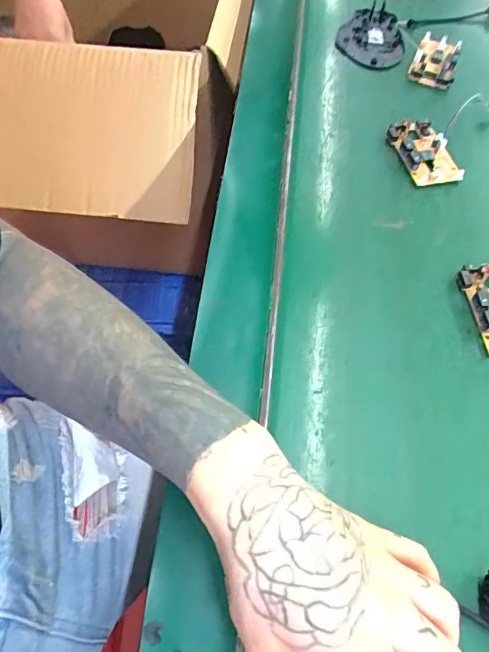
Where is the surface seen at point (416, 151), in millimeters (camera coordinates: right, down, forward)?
(159, -161, 448)

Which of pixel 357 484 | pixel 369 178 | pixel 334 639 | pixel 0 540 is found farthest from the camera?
pixel 369 178

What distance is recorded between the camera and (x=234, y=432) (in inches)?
9.59

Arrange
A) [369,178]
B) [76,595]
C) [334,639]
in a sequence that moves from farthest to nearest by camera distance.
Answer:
[369,178]
[76,595]
[334,639]

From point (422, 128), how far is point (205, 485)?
40.3 centimetres

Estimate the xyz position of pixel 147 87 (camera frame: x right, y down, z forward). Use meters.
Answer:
(-0.107, -0.262, 0.534)

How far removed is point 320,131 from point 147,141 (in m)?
0.218

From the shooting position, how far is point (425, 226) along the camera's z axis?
409 millimetres

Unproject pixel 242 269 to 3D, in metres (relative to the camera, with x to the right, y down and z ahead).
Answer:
(-0.002, -0.044, 0.374)

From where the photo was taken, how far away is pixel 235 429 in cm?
24.5

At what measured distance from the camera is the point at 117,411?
0.255 metres

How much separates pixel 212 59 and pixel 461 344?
0.408m

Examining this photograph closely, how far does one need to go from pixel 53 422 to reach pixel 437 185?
415 mm

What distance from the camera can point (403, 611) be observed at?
0.719 ft

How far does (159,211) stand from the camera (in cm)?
50.7

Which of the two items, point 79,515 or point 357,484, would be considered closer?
point 357,484

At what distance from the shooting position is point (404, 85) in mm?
516

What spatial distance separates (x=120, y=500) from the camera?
445 millimetres

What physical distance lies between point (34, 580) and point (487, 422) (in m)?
0.344

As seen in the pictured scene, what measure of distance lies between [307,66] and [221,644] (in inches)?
20.35

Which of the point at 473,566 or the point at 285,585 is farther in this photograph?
the point at 473,566

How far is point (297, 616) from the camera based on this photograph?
0.671ft

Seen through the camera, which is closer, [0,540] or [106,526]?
[0,540]
